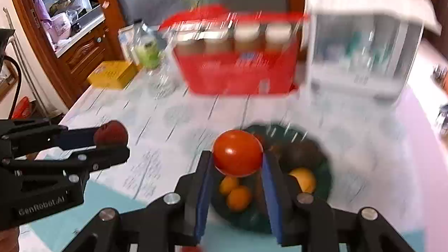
Does dragging the yellow fruit near (304, 177) leftward take it away from the middle of the image? -> no
If air were blown at the yellow fruit near (304, 177) from the photo's middle outward, which way would the yellow fruit near (304, 177) be pushed, left or right? -> right
